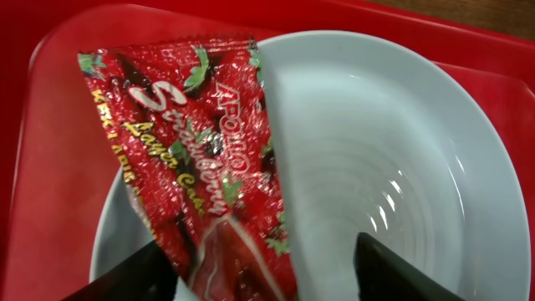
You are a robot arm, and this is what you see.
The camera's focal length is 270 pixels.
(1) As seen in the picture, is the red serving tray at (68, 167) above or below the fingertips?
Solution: above
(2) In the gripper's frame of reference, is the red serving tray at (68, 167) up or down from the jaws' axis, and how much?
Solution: up: 2.1 cm
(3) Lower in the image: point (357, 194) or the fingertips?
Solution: the fingertips
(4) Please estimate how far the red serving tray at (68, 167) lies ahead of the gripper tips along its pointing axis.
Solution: 2.0 cm
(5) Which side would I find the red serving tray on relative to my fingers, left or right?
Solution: left
